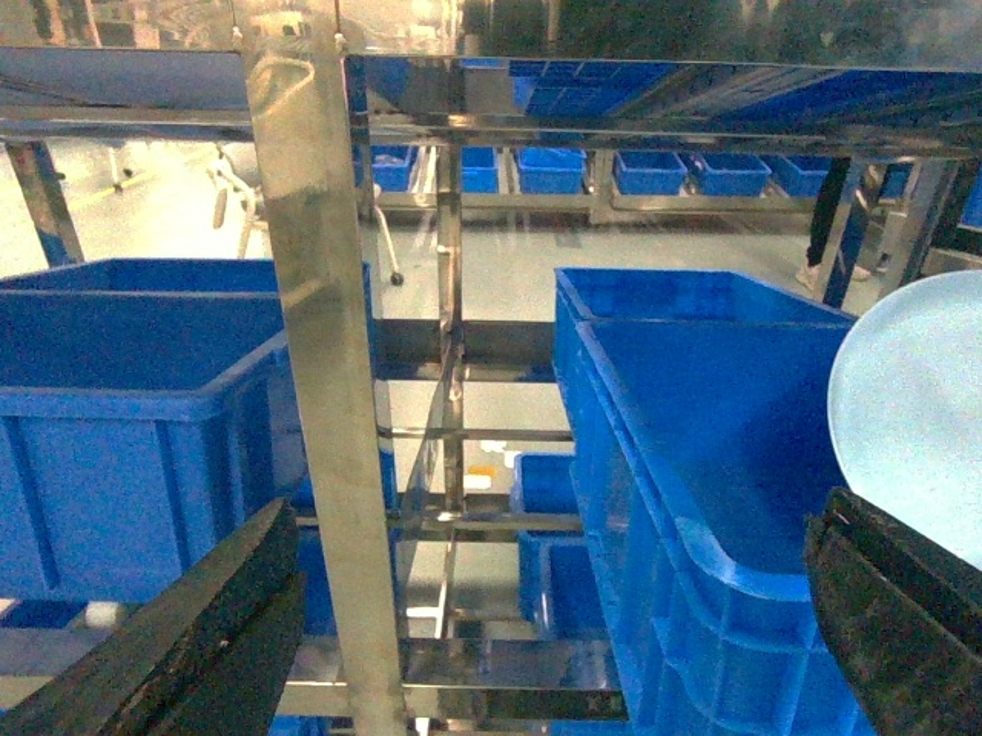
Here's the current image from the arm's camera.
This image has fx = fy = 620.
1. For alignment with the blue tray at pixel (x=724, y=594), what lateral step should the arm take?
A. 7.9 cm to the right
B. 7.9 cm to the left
A
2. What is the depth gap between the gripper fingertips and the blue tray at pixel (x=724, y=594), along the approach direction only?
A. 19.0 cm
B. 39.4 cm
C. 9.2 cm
C
